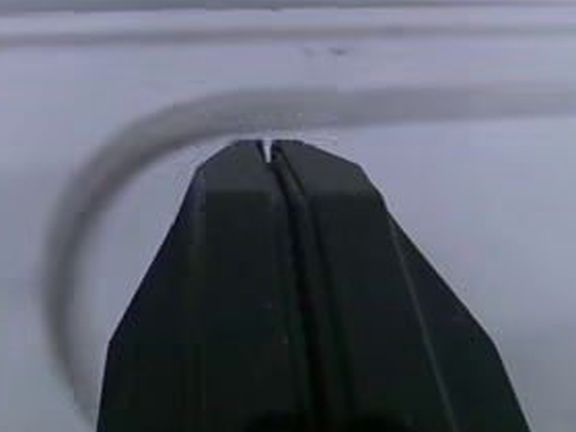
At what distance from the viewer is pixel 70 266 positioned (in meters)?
0.101

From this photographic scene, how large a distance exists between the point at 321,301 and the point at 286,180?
0.017 meters

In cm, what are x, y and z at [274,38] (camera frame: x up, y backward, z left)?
(2.8, -12.6, 0.2)

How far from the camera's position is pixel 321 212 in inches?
2.95

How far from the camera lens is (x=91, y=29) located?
11.6 cm

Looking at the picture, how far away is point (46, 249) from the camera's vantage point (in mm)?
100

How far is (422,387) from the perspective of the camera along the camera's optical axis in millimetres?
64

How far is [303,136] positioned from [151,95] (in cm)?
2.4

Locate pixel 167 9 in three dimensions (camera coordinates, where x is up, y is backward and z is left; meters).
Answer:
(0.033, -0.126, 0.019)

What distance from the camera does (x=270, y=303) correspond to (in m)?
0.067

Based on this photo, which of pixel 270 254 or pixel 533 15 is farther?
pixel 533 15

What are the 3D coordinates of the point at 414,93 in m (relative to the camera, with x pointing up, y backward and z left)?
(0.020, -0.131, -0.020)

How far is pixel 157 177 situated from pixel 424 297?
0.164 ft

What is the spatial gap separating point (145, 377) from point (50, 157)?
0.051 metres

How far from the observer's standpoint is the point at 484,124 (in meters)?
0.135

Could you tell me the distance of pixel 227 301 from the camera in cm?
6.6

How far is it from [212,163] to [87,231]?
2.3 centimetres

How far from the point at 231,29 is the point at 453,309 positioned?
68 millimetres

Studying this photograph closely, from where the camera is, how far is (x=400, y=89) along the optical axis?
0.426 ft
